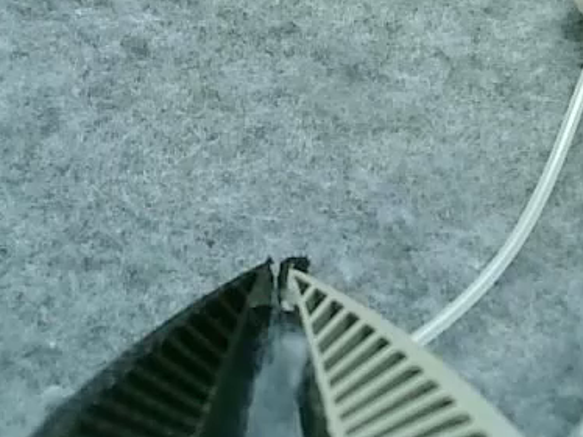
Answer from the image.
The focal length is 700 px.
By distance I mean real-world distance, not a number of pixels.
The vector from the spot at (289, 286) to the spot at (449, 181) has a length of 47mm.
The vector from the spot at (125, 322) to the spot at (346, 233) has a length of 50mm.
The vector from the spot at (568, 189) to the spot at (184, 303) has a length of 85mm.
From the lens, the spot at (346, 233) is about 151mm away.
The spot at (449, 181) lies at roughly 153mm from the camera.
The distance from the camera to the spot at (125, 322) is 147mm.
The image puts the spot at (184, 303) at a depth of 147mm.
